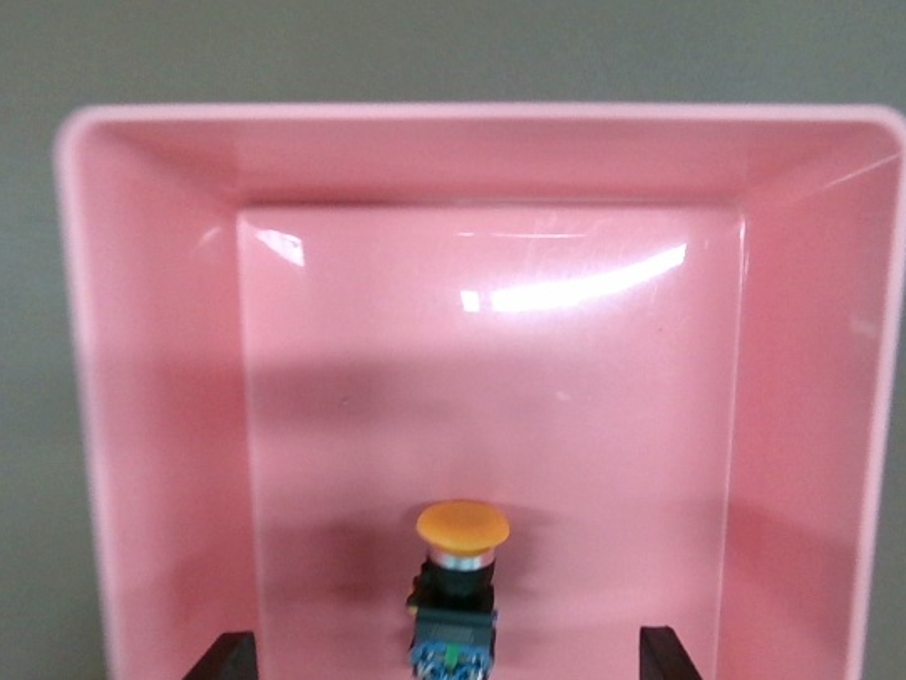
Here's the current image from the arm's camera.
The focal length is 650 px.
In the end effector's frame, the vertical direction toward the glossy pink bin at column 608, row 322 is up.
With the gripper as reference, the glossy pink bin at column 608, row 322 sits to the right.
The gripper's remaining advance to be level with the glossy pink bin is 0.129 m.
